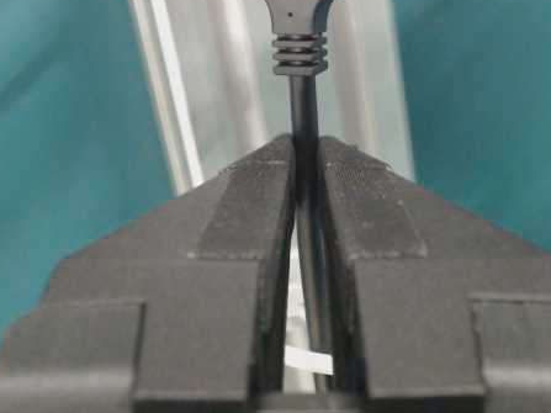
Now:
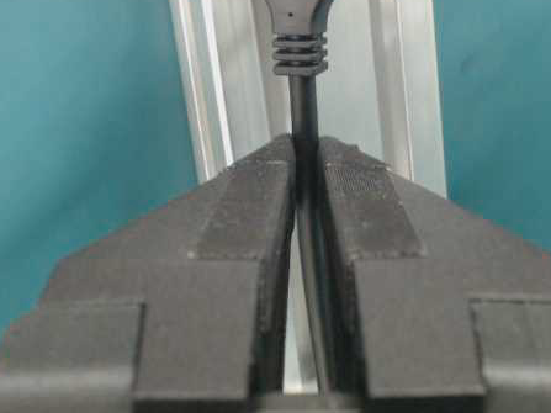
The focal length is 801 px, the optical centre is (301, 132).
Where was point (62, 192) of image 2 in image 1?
[6, 73]
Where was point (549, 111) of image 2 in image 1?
out of view
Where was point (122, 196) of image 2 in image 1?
[69, 77]
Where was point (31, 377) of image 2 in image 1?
on the gripper
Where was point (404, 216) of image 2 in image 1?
on the gripper
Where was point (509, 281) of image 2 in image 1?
on the gripper
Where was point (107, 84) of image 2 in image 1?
out of view
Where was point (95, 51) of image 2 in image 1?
out of view
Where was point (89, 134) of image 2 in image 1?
[30, 13]
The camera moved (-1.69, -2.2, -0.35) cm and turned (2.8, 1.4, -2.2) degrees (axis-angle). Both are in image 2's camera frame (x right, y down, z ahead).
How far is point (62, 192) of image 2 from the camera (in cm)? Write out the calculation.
In image 1: (6, 73)
Lens distortion: small
Corrected for the turn = (6, 73) rotated by (-2.8, -1.4, 2.2) degrees = (-14, 100)
Disparity in y = 100 − 192 = -92 px
Pixels from centre = 100 − 132 = -32 px
Depth = (focal length × move down − pixels from centre × move ahead) ÷ disparity = (801 × (-2.2) − (-32) × (-0.35)) ÷ (-92) = (-1762.2 − 11.2) ÷ (-92) = -1773.4 ÷ (-92) = 19.3 cm
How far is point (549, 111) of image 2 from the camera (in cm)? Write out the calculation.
In image 1: out of view, so can't triangulate
Depth ≈ 25.5 cm
